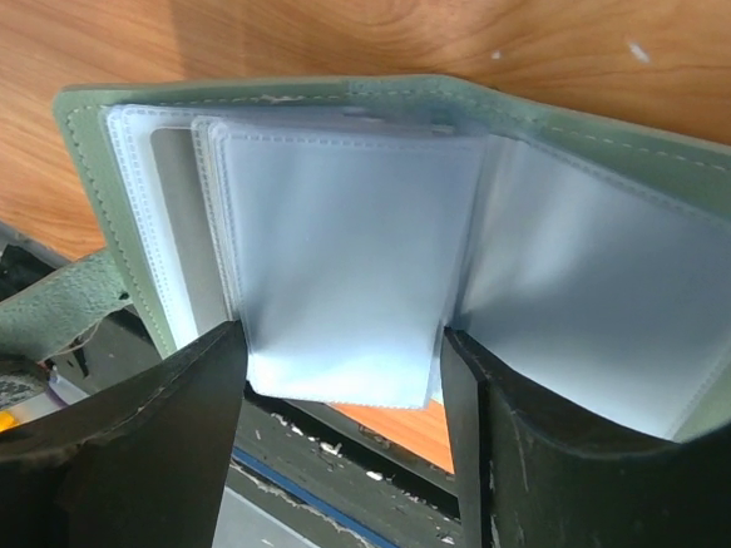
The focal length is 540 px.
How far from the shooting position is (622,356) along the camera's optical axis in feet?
0.380

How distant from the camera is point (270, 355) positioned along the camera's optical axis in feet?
0.486

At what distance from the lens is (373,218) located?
0.115 m

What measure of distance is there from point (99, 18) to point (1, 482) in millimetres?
145

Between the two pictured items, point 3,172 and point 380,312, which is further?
point 3,172

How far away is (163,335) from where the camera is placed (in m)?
0.149

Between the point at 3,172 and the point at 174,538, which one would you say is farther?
the point at 3,172

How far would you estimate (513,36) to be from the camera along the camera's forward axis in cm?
9.9

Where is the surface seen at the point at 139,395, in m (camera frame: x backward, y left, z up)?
(-0.092, 0.039, -0.021)

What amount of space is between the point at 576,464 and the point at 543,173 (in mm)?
64

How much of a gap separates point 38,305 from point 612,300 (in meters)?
0.128

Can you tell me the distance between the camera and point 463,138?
10.3 cm

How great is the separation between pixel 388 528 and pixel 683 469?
251 millimetres

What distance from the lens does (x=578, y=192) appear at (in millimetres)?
101

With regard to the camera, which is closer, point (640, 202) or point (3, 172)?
point (640, 202)

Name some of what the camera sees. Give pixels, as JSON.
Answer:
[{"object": "loose clear sleeve", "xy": [339, 363]}]

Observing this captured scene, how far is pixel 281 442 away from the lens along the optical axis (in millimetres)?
269

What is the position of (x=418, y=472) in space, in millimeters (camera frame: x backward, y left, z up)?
(-227, -22, -83)
